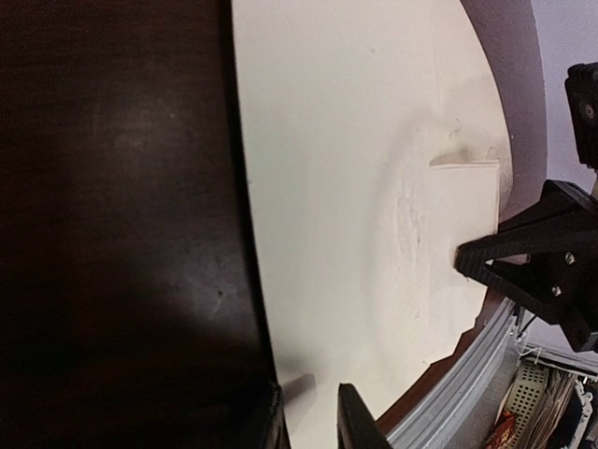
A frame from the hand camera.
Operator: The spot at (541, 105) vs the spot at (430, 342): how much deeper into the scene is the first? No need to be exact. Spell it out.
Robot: Twenty-five centimetres
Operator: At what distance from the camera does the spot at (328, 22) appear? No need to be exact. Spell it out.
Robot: Nine centimetres
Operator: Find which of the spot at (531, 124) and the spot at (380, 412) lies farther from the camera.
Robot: The spot at (531, 124)
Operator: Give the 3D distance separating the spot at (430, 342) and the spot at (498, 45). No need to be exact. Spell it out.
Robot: Twenty-six centimetres
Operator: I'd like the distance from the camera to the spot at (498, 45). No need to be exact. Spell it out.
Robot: Twenty-two centimetres
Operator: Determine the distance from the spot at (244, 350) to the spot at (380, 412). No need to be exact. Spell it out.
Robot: Ten centimetres
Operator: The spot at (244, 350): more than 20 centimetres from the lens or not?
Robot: No
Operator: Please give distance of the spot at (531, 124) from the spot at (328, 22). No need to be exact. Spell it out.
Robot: Thirty-nine centimetres
